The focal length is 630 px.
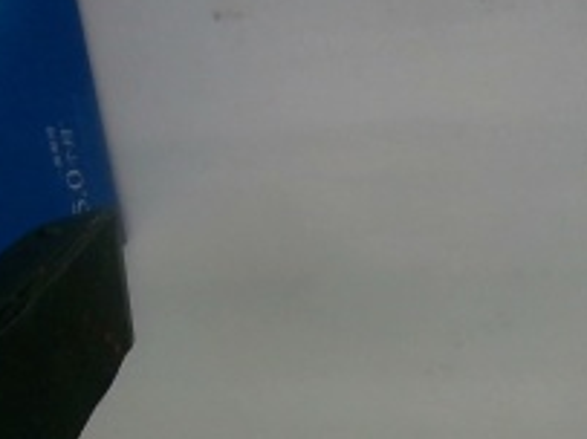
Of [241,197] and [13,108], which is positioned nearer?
[13,108]

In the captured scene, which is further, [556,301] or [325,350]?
[325,350]

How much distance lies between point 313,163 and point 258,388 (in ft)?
0.328

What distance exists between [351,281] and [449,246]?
4.1 centimetres

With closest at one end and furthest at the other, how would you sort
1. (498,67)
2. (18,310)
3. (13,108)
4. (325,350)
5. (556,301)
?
(18,310)
(13,108)
(498,67)
(556,301)
(325,350)

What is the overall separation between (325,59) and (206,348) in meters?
0.128

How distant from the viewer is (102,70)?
24.1 cm

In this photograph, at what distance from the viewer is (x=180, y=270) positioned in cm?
25.9

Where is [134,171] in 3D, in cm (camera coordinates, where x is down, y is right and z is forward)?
(-1.9, -6.2, 25.1)

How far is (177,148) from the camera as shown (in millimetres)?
245

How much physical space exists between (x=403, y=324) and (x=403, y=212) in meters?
0.047

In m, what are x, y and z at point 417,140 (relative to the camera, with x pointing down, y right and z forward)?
(-0.029, 0.046, 0.227)

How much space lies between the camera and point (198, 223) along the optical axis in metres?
0.252

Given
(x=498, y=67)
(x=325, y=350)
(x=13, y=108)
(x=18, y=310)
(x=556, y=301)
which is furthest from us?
(x=325, y=350)

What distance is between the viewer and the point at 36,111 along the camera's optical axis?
0.203 meters

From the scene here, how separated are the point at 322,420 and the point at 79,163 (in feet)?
0.467

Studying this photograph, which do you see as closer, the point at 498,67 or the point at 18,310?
the point at 18,310

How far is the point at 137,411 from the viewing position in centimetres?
28.2

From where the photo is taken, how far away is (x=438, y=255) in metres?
0.238

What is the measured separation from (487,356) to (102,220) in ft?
0.630

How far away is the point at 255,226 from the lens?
248 mm

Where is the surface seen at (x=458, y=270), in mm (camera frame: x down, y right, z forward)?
(19, 64, 238)

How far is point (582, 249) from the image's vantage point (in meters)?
0.228
